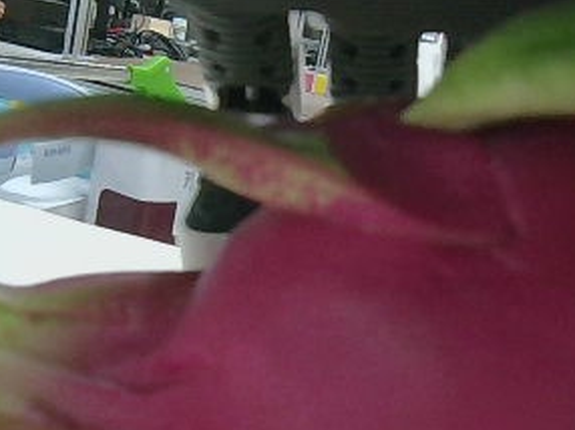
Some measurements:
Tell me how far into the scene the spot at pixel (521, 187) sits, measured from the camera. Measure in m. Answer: Roughly 0.094 m.
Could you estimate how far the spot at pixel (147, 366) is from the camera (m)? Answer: I'd estimate 0.110 m.
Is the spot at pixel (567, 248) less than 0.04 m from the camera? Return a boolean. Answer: false
